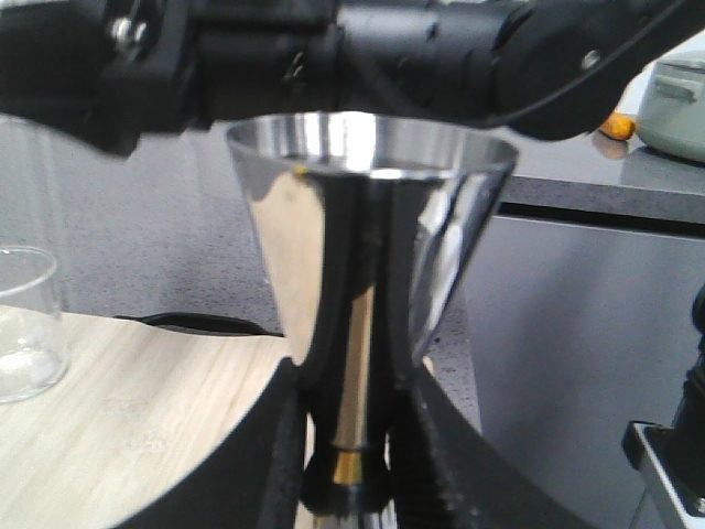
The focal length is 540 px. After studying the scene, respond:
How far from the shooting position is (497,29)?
0.216 metres

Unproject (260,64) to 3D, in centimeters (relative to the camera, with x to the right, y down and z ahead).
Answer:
(-3.5, -6.8, 20.7)

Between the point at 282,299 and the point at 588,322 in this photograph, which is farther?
the point at 588,322

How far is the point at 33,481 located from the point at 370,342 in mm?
209

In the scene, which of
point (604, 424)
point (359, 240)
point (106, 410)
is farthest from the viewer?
point (604, 424)

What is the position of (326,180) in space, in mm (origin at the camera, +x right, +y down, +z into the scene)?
(-3, -8, 66)

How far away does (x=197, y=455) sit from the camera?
0.780 ft

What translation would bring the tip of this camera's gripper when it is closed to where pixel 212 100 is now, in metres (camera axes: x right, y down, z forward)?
(-0.055, -0.089, 0.098)

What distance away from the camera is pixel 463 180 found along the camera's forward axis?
2.71 inches

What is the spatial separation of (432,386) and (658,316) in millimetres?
785

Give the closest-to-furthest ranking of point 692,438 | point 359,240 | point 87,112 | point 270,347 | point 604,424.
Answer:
point 359,240 < point 87,112 < point 270,347 < point 692,438 < point 604,424

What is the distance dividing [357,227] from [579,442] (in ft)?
3.060

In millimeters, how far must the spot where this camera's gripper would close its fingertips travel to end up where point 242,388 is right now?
177

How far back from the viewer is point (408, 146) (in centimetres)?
10.9

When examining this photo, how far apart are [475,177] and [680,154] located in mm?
902

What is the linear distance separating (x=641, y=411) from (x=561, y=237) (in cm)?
31.3

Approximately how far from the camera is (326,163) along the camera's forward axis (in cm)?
10.6

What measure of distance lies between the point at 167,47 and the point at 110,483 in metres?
0.171

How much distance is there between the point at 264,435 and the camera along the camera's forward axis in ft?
0.267

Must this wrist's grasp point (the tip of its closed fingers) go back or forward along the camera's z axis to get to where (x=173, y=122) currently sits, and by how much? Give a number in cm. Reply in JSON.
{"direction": "forward", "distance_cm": 6.1}

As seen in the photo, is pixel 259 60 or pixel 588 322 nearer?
pixel 259 60

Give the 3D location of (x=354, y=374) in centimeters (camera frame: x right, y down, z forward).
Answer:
(0.0, 2.1, 8.6)

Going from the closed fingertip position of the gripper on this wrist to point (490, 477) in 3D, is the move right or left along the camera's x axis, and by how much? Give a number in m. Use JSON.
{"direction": "right", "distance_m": 0.019}

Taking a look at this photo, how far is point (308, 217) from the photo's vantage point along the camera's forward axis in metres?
0.070

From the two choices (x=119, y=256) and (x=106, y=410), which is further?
(x=119, y=256)

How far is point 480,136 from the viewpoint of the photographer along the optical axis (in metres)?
0.099

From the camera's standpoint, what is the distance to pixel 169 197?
0.560 m
